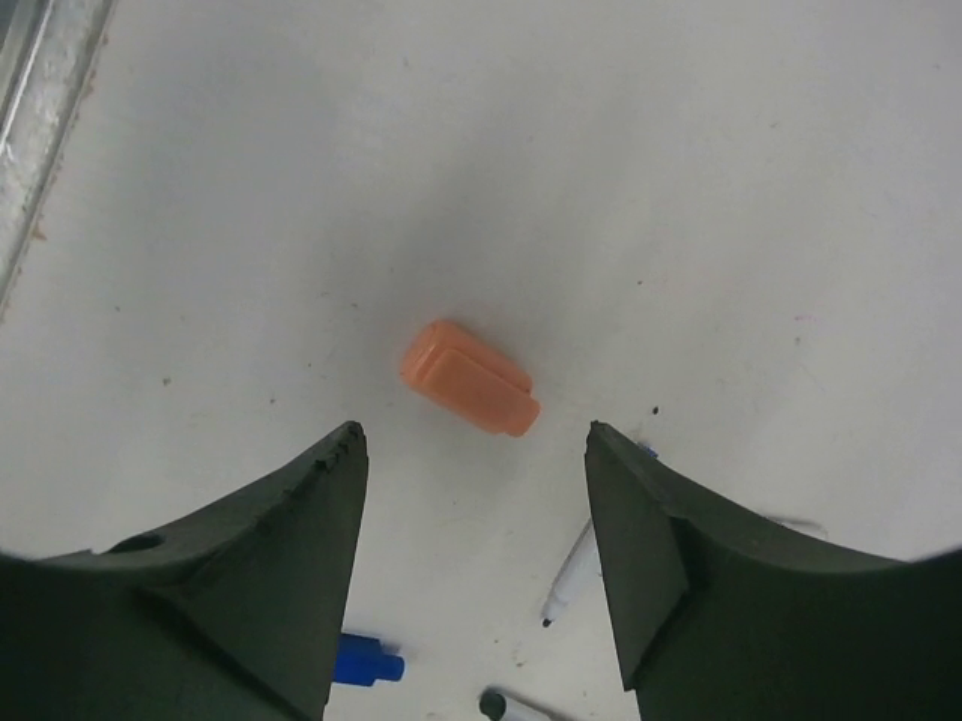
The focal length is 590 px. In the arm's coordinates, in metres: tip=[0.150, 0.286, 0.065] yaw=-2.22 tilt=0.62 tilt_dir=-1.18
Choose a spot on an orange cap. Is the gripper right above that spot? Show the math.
Orange cap: at (448, 367)
Going straight down, the gripper lands at: (445, 391)
Error right in the picture ≈ 0.001 m
Error up in the picture ≈ 0.007 m
Picture right, in the arm's axes = (cos(yaw), sin(yaw)) = (cos(-2.22), sin(-2.22)) = (-0.605, -0.797)
Picture up, in the arm's axes = (-sin(yaw), cos(yaw)) = (0.797, -0.605)
Move = error right * picture right + error up * picture up = 0.001 * (-0.605, -0.797) + 0.007 * (0.797, -0.605) = (0.005, -0.005) m
New position = tip + move = (0.150, 0.286) + (0.005, -0.005) = (0.155, 0.281) m
Distance to move = sqrt(0.005^2 + (-0.005)^2) = 0.007 m
Lined up (within 0.02 m)? 0.007 < 0.02, so yes
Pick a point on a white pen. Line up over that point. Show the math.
White pen: at (582, 567)
Going straight down, the gripper lands at: (445, 391)
Error right in the picture ≈ 0.060 m
Error up in the picture ≈ -0.092 m
Picture right, in the arm's axes = (cos(yaw), sin(yaw)) = (cos(-2.22), sin(-2.22)) = (-0.605, -0.797)
Picture up, in the arm's axes = (-sin(yaw), cos(yaw)) = (0.797, -0.605)
Move = error right * picture right + error up * picture up = 0.060 * (-0.605, -0.797) + (-0.092) * (0.797, -0.605) = (-0.110, 0.008) m
New position = tip + move = (0.150, 0.286) + (-0.110, 0.008) = (0.040, 0.294) m
Distance to move = sqrt((-0.110)^2 + 0.008^2) = 0.110 m
Already lined up (within 0.02 m)? 0.110 >= 0.02, so no
